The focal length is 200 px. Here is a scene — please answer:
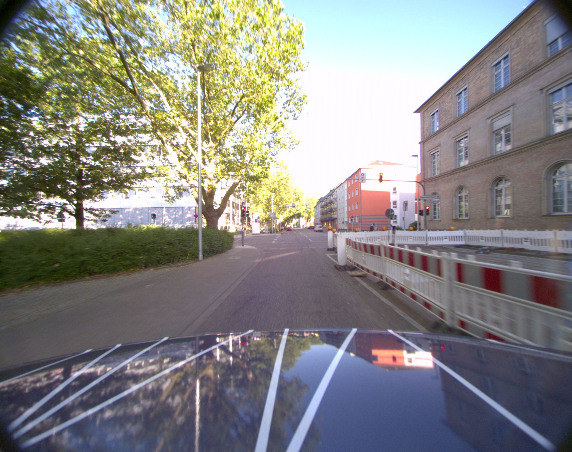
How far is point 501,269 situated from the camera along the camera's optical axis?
7.29 meters

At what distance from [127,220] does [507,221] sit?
1926 inches

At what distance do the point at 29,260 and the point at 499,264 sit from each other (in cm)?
1616

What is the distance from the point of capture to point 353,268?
7032 mm

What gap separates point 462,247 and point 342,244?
1103 cm

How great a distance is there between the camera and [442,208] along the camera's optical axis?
18.4 meters

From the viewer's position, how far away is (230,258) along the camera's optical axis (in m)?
10.8

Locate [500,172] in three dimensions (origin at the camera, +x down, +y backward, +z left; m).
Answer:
(-3.68, -13.33, -14.18)

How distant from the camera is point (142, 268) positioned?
700cm

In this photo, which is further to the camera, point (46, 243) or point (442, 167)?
point (442, 167)

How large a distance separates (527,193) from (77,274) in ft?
69.7

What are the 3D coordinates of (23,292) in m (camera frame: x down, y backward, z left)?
(1.59, -4.96, 6.52)

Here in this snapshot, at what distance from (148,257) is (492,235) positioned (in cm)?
1728

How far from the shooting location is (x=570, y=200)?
1035 centimetres

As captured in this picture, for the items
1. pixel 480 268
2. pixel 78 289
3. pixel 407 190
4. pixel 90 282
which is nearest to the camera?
pixel 78 289

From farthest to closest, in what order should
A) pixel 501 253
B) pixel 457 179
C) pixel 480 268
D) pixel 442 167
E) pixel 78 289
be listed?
pixel 442 167, pixel 457 179, pixel 501 253, pixel 480 268, pixel 78 289

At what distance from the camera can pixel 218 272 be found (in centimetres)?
749

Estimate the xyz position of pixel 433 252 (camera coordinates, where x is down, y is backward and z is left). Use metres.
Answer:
(1.45, -12.07, -8.79)

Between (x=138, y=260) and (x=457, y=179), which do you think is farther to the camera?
(x=457, y=179)

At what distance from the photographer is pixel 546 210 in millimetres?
11004

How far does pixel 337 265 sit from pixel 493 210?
1378cm

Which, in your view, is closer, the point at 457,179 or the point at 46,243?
the point at 46,243

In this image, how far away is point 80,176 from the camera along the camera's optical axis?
15756 millimetres
